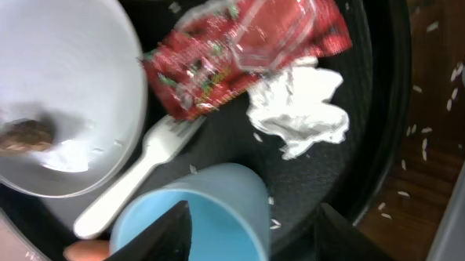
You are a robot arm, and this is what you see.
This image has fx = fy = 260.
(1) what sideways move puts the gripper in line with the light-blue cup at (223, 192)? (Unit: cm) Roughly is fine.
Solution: 1 left
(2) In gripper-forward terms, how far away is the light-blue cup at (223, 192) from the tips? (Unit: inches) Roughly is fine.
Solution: 1
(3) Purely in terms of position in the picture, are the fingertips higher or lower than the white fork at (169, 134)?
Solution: lower
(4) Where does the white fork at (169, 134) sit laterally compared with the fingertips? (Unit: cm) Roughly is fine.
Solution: 6 left
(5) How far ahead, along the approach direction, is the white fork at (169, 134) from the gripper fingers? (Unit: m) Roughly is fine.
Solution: 0.10
